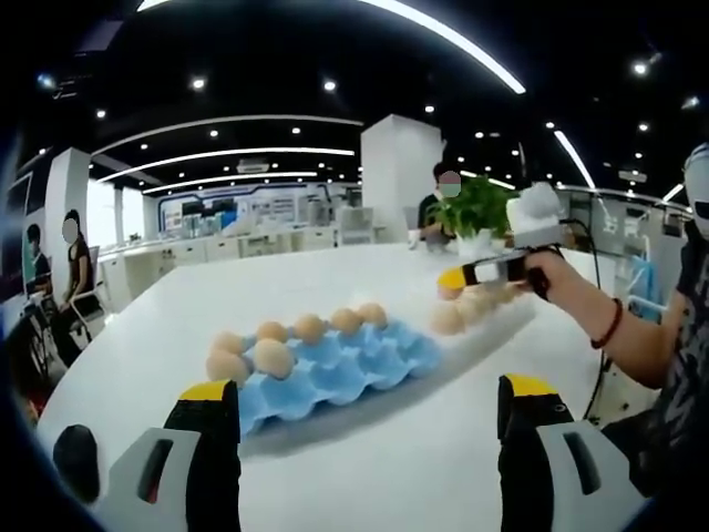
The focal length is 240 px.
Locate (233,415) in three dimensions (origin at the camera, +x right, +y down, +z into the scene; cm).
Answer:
(-5.6, 6.1, 7.5)

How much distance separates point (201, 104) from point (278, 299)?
12.338 ft

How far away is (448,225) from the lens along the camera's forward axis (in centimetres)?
92.1

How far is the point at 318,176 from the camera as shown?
5841mm

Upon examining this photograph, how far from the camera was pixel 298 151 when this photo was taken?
4.893 meters

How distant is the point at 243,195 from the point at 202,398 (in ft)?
20.778

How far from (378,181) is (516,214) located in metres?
3.828

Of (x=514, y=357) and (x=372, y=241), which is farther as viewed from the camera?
(x=372, y=241)

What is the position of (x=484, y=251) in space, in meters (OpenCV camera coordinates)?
(0.482, -0.082, 0.853)

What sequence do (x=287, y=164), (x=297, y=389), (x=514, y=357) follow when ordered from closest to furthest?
(x=297, y=389), (x=514, y=357), (x=287, y=164)

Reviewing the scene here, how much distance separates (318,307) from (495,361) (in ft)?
1.080

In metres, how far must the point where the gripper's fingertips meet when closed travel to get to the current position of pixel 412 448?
0.103

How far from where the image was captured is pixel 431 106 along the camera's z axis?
9.690ft

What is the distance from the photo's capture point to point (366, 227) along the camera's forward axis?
3.334 meters

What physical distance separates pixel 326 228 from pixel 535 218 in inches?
110.60

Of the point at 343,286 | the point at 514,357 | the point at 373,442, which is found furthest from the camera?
the point at 343,286

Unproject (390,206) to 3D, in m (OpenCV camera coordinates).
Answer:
(0.417, -1.018, 3.598)

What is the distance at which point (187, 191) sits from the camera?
15.435ft

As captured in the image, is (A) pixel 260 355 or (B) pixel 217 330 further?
(B) pixel 217 330

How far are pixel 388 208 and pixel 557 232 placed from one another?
141.42 inches

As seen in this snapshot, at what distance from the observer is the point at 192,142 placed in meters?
3.286

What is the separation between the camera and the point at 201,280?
0.633 metres

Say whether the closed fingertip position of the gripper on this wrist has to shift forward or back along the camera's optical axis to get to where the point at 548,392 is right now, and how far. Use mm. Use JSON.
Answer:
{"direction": "back", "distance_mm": 57}

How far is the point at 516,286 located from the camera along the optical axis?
0.897 ft

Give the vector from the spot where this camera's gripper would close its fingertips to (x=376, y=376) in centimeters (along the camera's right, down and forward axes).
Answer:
(1.3, 4.3, 7.3)

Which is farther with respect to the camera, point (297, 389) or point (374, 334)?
point (374, 334)

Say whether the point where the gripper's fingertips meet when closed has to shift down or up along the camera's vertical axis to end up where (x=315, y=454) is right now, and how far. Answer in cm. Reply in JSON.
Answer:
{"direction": "down", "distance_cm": 9.4}
